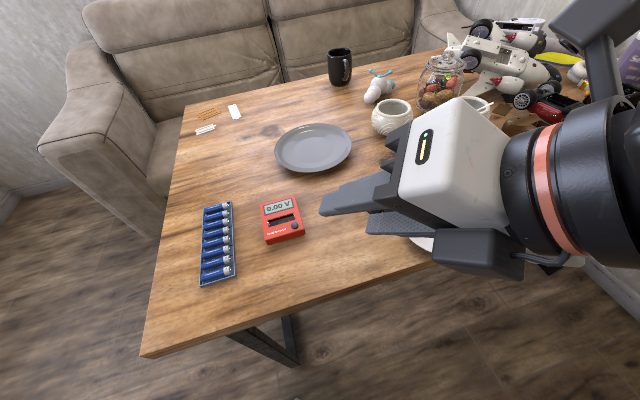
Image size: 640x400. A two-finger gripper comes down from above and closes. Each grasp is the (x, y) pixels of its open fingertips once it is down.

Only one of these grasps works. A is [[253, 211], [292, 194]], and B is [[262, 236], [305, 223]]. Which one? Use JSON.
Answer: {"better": "B", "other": "slips"}

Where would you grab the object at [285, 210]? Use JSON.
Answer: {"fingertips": [[260, 227], [303, 214]]}

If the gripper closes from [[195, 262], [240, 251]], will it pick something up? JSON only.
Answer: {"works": true}

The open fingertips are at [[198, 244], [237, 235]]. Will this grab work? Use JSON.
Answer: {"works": true}

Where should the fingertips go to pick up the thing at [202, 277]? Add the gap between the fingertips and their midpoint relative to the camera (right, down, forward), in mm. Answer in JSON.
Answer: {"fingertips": [[196, 245], [239, 232]], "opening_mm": 85, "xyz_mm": [-200, 77, 466]}

